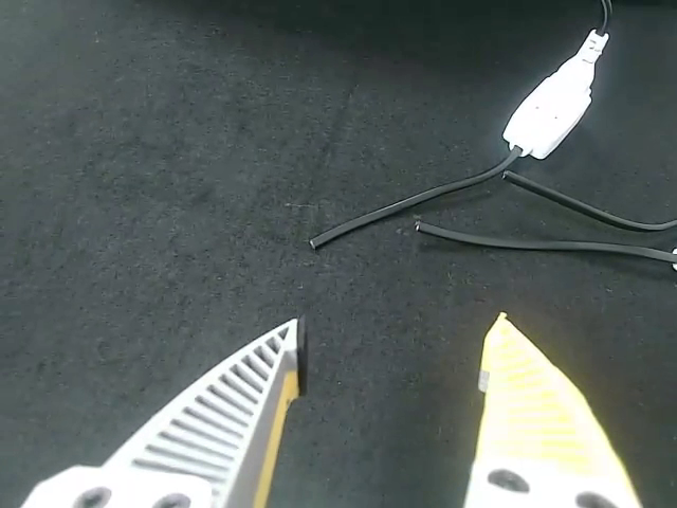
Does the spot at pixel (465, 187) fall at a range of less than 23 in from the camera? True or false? true
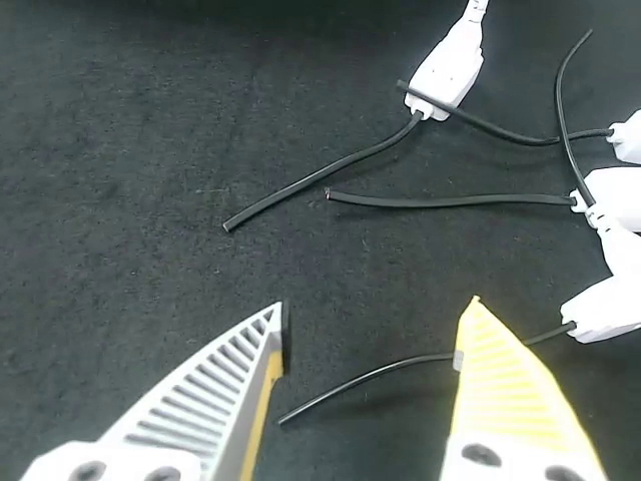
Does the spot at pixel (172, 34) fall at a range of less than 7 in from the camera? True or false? false
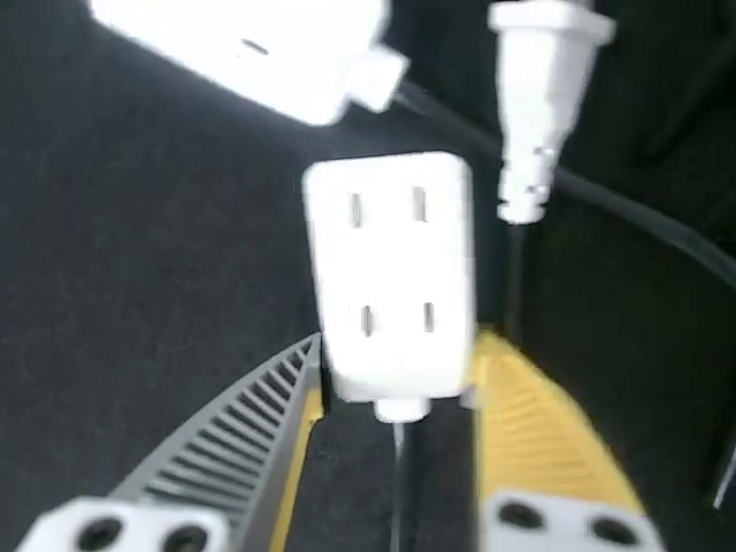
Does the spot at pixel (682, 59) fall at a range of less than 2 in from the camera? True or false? false
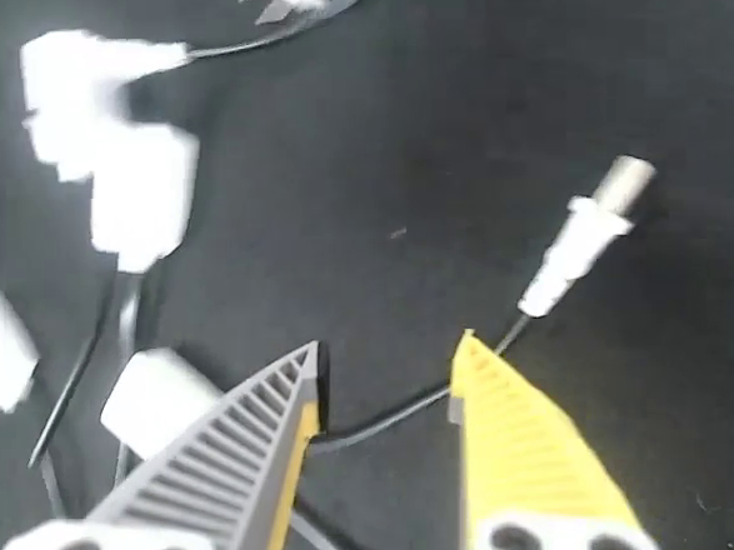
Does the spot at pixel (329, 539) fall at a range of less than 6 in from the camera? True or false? false
